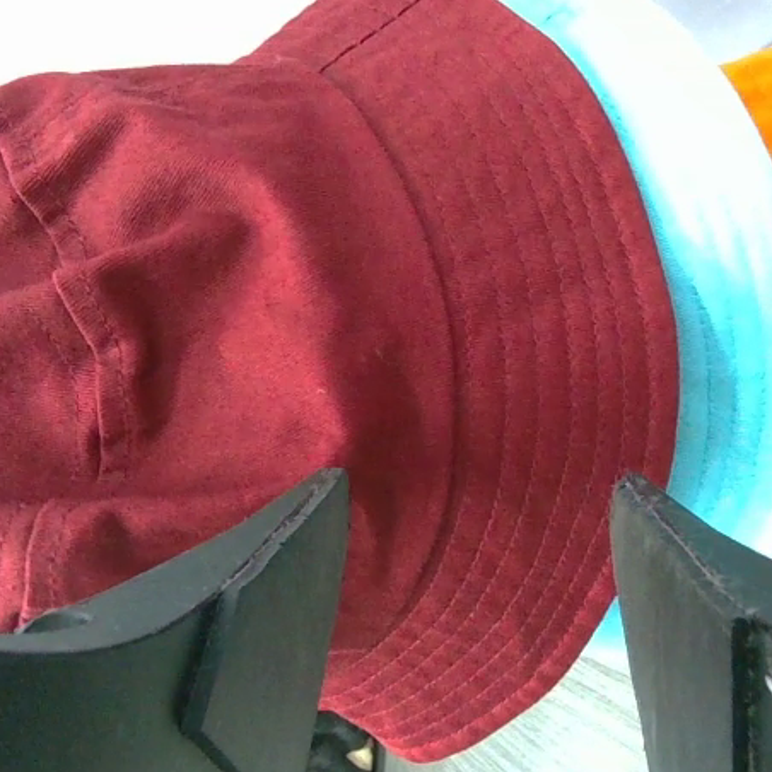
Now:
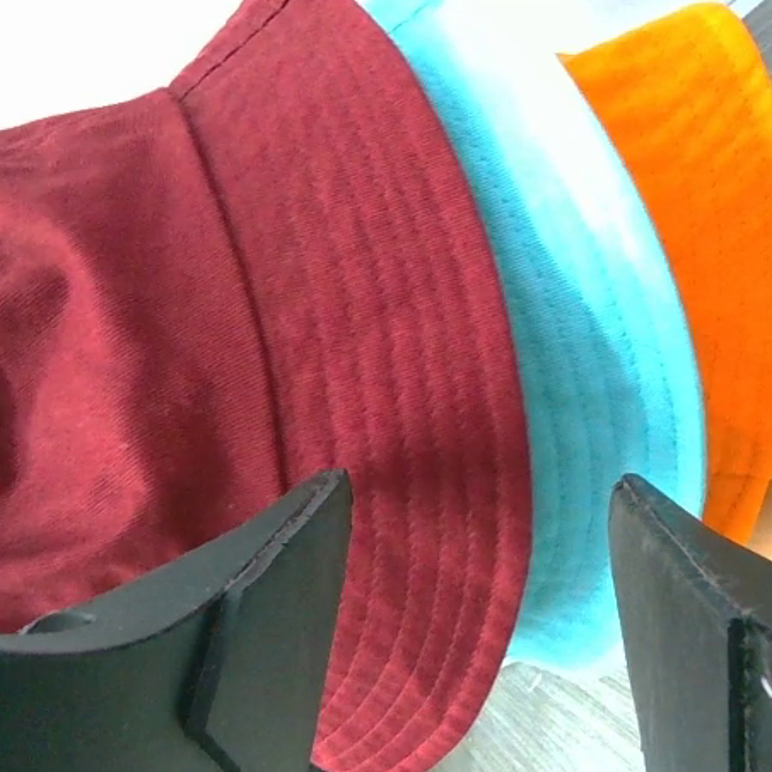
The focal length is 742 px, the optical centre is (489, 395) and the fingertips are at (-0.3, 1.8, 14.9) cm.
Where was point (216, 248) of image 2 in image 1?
[400, 213]
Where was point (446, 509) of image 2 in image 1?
[596, 470]
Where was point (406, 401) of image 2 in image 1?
[578, 367]
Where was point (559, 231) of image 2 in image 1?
[708, 228]
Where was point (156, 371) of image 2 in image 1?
[352, 321]
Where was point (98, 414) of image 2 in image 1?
[293, 360]
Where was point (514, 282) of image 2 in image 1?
[669, 269]
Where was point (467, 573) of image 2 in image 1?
[596, 532]
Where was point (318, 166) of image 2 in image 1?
[495, 150]
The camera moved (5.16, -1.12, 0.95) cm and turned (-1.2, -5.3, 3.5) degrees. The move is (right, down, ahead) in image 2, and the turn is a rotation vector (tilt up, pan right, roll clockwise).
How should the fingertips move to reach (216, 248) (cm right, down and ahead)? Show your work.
Match in image 1: (400, 213)
Lens distortion: small
Corrected for the turn = (400, 213) rotated by (1.2, 5.3, -3.5) degrees = (457, 202)
Disparity in x = 457 - 216 = 241 px
Pixels from centre = 457 - 489 = -32 px
Depth = (focal length * move right - pixels from centre * move ahead) / disparity = (742 * 5.16 - (-32) * 0.95) / 241 = (3828.72 - (-30.4)) / 241 = 3859.12 / 241 = 16.0 cm
Right of the camera = (x - centre x) * depth / focal length = (216 - 489) * 16.0 / 742 = -5.9 cm
Down from the camera = (y - centre y) * depth / focal length = (248 - 395) * 16.0 / 742 = -3.2 cm
Offset = (right, down, depth) - fingertips = (-5.9, -3.2, 16.0) - (-0.3, 1.8, 14.9) = (-5.6, -5.0, 1.1) cm
Between the fingers? no
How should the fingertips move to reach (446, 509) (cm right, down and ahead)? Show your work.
Match in image 1: (596, 470)
Lens distortion: small
Corrected for the turn = (596, 470) rotated by (1.2, 5.3, -3.5) degrees = (671, 447)
Disparity in x = 671 - 446 = 225 px
Pixels from centre = 671 - 489 = 182 px
Depth = (focal length * move right - pixels from centre * move ahead) / disparity = (742 * 5.16 - 182 * 0.95) / 225 = (3828.72 - 172.9) / 225 = 3655.82 / 225 = 16.2 cm
Right of the camera = (x - centre x) * depth / focal length = (446 - 489) * 16.2 / 742 = -0.9 cm
Down from the camera = (y - centre y) * depth / focal length = (509 - 395) * 16.2 / 742 = 2.5 cm
Offset = (right, down, depth) - fingertips = (-0.9, 2.5, 16.2) - (-0.3, 1.8, 14.9) = (-0.6, 0.7, 1.3) cm
Between the fingers? maybe
